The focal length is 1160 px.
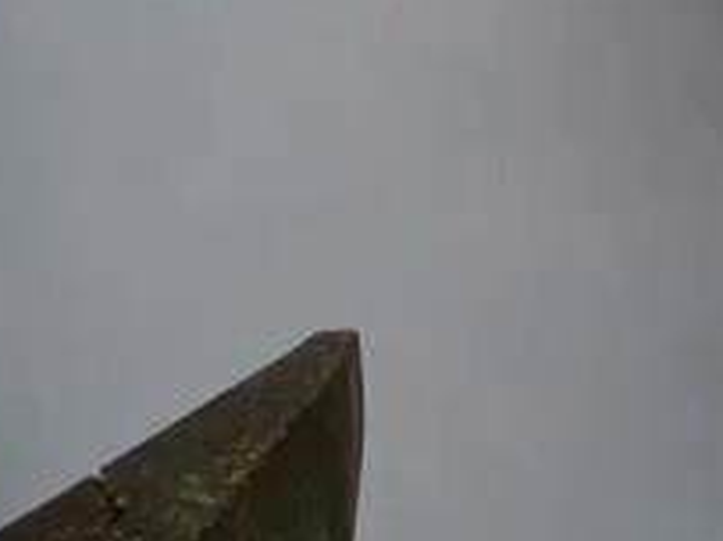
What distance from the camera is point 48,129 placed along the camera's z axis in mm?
418

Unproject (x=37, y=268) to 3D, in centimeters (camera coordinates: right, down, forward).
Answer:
(-10.6, -0.2, 40.6)

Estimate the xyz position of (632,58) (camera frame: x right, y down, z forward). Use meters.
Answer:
(0.117, -0.091, 0.481)

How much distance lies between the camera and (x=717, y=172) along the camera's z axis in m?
0.475

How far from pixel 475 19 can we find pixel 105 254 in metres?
0.175

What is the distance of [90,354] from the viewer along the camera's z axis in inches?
15.86

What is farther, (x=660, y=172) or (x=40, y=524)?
(x=660, y=172)

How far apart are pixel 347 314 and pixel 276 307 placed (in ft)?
0.084

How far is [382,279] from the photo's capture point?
0.431 metres

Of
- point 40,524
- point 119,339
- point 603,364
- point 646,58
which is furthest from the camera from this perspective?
point 646,58

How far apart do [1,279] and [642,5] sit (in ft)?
0.924

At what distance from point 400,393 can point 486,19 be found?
0.524 feet

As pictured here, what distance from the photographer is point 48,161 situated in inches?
16.38

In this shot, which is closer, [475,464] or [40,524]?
[40,524]

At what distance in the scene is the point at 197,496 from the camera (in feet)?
0.243

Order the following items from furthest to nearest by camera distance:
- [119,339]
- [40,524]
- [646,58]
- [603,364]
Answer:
[646,58], [603,364], [119,339], [40,524]

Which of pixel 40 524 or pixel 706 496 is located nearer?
pixel 40 524

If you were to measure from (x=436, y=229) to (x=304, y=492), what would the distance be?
358mm

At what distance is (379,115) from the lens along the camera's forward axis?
17.65 inches

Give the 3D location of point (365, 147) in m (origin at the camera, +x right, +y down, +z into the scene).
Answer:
(0.003, -0.047, 0.443)

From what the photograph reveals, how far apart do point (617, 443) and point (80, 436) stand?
0.191 meters

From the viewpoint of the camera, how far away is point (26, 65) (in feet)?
1.388

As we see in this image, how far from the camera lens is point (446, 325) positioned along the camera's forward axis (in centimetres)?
43.2
